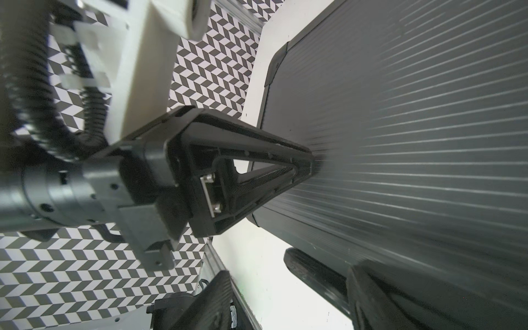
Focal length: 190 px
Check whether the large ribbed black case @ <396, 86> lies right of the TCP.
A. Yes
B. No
A
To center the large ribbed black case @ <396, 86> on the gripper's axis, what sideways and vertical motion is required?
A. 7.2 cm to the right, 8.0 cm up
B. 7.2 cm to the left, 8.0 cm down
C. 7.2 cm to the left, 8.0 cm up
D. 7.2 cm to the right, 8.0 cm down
A
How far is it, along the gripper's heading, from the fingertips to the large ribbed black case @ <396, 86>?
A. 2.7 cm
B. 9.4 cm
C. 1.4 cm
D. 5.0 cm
D
